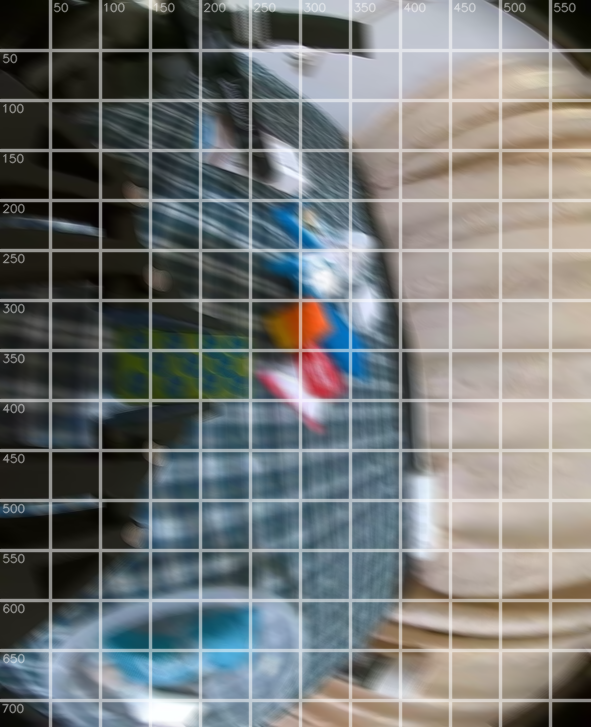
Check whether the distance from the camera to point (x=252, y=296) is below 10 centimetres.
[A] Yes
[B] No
B
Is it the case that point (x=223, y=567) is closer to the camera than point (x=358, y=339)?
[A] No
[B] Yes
B
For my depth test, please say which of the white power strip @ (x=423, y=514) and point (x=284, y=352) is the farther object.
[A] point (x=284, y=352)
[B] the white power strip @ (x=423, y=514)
B
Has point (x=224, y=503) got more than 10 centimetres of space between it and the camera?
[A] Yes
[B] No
A
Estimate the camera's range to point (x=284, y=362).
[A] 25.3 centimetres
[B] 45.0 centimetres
A
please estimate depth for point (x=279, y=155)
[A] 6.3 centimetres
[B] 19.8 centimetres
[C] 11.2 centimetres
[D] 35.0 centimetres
B
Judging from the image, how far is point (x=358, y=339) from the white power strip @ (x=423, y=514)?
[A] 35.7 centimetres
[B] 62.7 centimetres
A
